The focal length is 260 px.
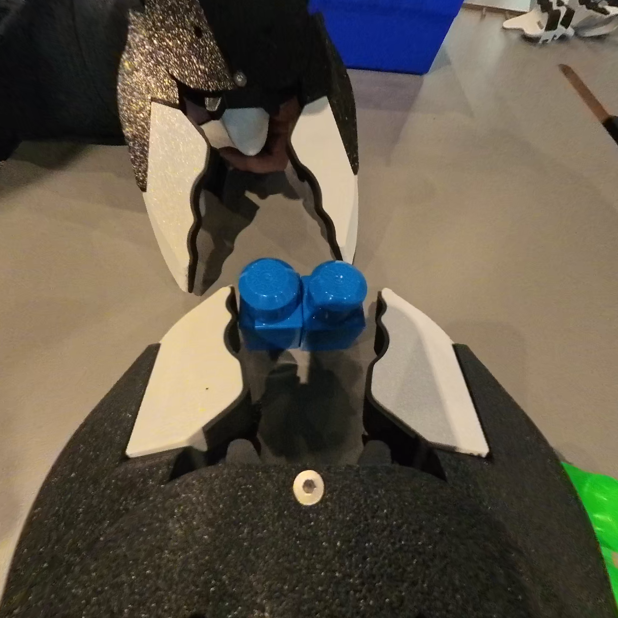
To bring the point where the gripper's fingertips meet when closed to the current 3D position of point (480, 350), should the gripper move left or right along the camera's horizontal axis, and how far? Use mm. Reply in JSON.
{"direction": "right", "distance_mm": 113}

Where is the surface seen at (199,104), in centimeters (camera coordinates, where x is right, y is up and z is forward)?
(-5.8, 10.7, 13.6)

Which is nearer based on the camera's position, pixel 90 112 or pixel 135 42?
pixel 135 42

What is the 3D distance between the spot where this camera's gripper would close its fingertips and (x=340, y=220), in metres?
0.047

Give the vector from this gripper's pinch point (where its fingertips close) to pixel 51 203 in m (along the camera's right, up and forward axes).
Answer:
(-0.188, 0.067, 0.047)

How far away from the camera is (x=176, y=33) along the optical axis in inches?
4.50

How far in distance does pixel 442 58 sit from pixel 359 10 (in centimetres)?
15.1

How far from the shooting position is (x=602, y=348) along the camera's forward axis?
0.585 ft

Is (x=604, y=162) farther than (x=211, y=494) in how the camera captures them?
Yes

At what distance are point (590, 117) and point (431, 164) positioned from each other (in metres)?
0.245

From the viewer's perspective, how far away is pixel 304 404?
0.482 ft

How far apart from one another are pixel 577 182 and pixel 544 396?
234 millimetres

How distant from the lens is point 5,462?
123 mm

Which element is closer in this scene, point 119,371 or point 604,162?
point 119,371

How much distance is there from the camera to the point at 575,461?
0.146m

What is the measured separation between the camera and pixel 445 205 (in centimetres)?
22.5

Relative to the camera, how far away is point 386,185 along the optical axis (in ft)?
0.752

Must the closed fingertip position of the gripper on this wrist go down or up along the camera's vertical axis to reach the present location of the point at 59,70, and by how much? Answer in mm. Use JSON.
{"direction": "up", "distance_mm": 155}

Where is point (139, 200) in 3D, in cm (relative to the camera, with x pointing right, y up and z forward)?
(-12.9, 8.3, 19.8)

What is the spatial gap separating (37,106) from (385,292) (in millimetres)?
284

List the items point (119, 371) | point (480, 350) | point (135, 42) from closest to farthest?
point (135, 42), point (119, 371), point (480, 350)

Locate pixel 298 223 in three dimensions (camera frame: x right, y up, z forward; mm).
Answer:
(-8, 67, 203)

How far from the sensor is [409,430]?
0.204ft

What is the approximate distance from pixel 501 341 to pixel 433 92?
30.4cm

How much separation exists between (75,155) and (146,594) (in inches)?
11.58

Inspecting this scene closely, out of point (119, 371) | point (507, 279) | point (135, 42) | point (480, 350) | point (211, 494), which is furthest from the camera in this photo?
point (507, 279)

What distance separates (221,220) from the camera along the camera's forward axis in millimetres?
197
